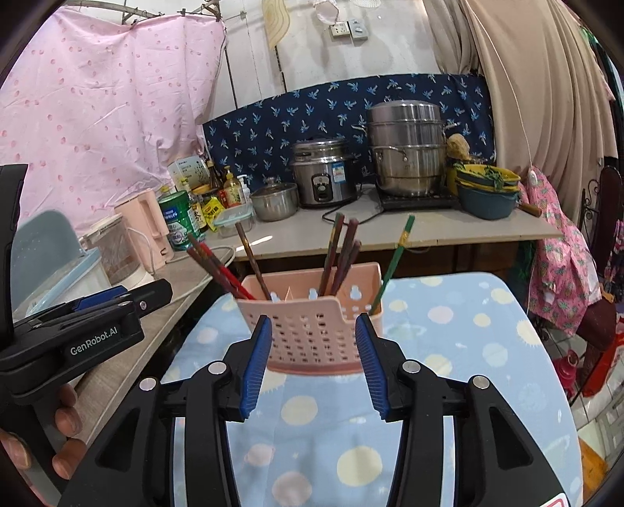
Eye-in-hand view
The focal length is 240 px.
Query: Depth estimate for the surface at column 197, row 151, please. I need it in mm. Don't use digits.
Result: one thousand eighty-four millimetres
Query: How much distance lies between the surface at column 322, row 359 and the surface at column 162, row 256, point to point in mm? Don't use digits.
Result: six hundred fifteen millimetres
Query: I'm trying to figure out if the surface at column 124, row 385 or the surface at column 389, row 90 is closer to the camera. Which?
Result: the surface at column 124, row 385
Query: Depth estimate for the surface at column 162, row 256, please. I need it in mm. Don't use digits.
Result: six hundred fifty-eight millimetres
Query: What depth would a depth sensor at the camera report for the surface at column 194, row 233 in mm? Don't use digits.
Result: eight hundred fifteen millimetres
Query: How do the surface at column 322, row 359 and the surface at column 283, row 107 compare, which is closer to the camera?
Result: the surface at column 322, row 359
Query: Q: distance between the surface at column 197, row 151 and the surface at column 389, row 90 in mm? Don't use digits.
Result: one thousand one millimetres
